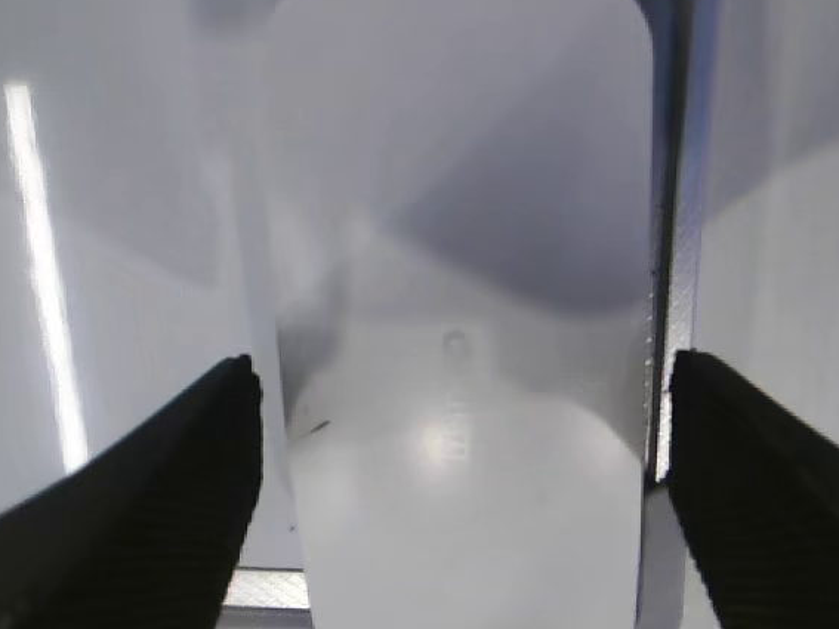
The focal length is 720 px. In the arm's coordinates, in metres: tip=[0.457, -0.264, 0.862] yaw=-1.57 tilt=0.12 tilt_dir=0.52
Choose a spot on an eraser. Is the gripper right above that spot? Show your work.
Eraser: at (462, 290)
Going straight down, the gripper lands at: (461, 389)
Error right in the image ≈ 0.000 m
Error up in the image ≈ 0.017 m
Image right, in the arm's axes = (cos(yaw), sin(yaw)) = (cos(-1.57), sin(-1.57)) = (0.001, -1.000)
Image up, in the arm's axes = (-sin(yaw), cos(yaw)) = (1.000, 0.001)
Move = error right × image right + error up × image up = 0.000 × (0.001, -1.000) + 0.017 × (1.000, 0.001) = (0.017, 0.000) m
New position = tip + move = (0.457, -0.264) + (0.017, 0.000) = (0.474, -0.264) m
Distance to move = √(0.017² + 0.000²) = 0.017 m
Lined up (within 0.02 m)? 0.017 < 0.02, so yes
